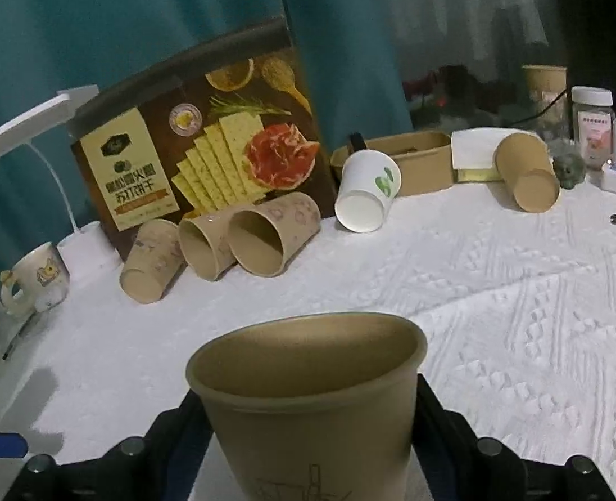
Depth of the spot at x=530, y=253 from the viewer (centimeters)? 26 cm
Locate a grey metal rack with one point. I don't see the grey metal rack anywhere in the frame.
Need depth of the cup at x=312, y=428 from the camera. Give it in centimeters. 7 cm
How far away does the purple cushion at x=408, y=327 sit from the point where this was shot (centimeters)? I can't find the purple cushion in this picture.
